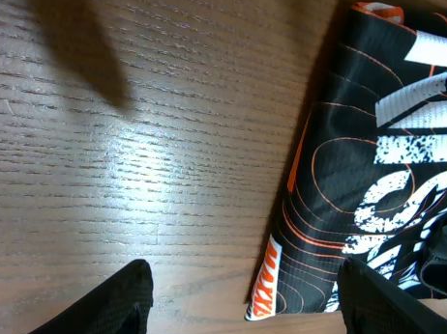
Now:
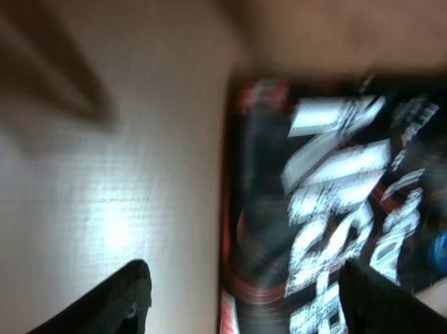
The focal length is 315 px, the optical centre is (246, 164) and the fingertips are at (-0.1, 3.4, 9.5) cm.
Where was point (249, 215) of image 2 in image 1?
[325, 150]
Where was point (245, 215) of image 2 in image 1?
[320, 149]
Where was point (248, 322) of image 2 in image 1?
[292, 272]
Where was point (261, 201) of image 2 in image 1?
[344, 135]
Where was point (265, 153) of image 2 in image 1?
[363, 81]
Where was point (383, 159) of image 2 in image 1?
out of view
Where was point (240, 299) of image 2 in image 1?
[289, 245]
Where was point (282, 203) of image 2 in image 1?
[366, 142]
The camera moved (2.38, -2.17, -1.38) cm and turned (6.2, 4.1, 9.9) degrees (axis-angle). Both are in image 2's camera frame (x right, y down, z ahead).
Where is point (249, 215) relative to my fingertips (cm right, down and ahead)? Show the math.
Same point in image 1: (325, 150)
Lens distortion: small
Without the rotation = (325, 150) rotated by (-6.2, -4.1, -9.9) degrees = (301, 173)
Shift in x = 301 - 249 = 52 px
Pixels from centre = 301 - 246 = 55 px
Depth = (focal length * move right - pixels from centre * move ahead) / shift = (315 * 2.38 - 55 * (-1.38)) / 52 = (749.7 - (-75.9)) / 52 = 825.6 / 52 = 15.9 cm
Right of the camera = (x - centre x) * depth / focal length = (249 - 246) * 15.9 / 315 = 0.2 cm
Down from the camera = (y - centre y) * depth / focal length = (215 - 164) * 15.9 / 315 = 2.6 cm
Offset = (right, down, depth) - fingertips = (0.2, 2.6, 15.9) - (-0.1, 3.4, 9.5) = (0.3, -0.8, 6.4) cm
Between the fingers? no
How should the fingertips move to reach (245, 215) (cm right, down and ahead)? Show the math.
Same point in image 1: (320, 149)
Lens distortion: small
Without the rotation = (320, 149) rotated by (-6.2, -4.1, -9.9) degrees = (296, 173)
Shift in x = 296 - 245 = 51 px
Pixels from centre = 296 - 246 = 50 px
Depth = (focal length * move right - pixels from centre * move ahead) / shift = (315 * 2.38 - 50 * (-1.38)) / 51 = (749.7 - (-69)) / 51 = 818.7 / 51 = 16.1 cm
Right of the camera = (x - centre x) * depth / focal length = (245 - 246) * 16.1 / 315 = -0.1 cm
Down from the camera = (y - centre y) * depth / focal length = (215 - 164) * 16.1 / 315 = 2.6 cm
Offset = (right, down, depth) - fingertips = (-0.1, 2.6, 16.1) - (-0.1, 3.4, 9.5) = (0.0, -0.8, 6.6) cm
Between the fingers? no
